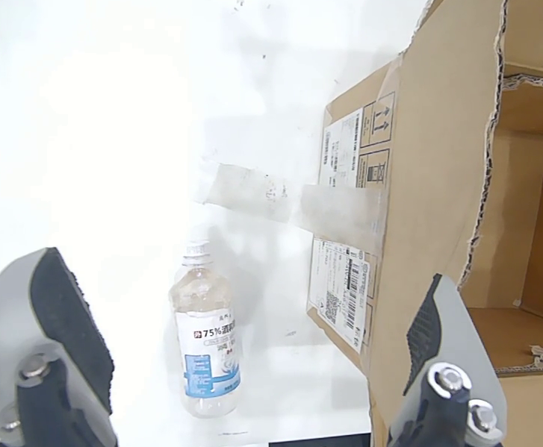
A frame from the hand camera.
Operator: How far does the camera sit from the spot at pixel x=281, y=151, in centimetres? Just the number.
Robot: 39.7
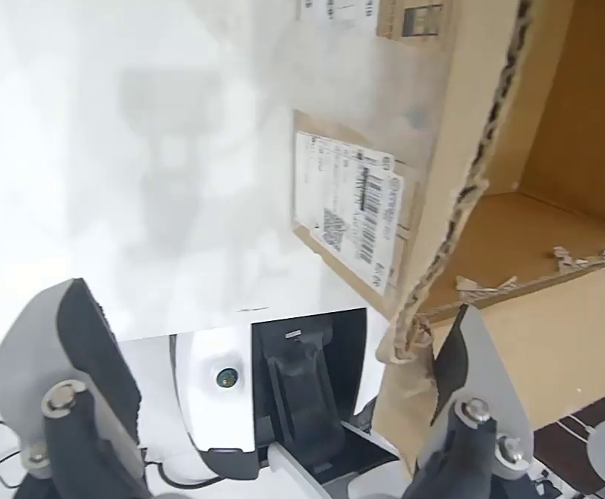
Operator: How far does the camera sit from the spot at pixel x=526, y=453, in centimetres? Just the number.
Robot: 7.8
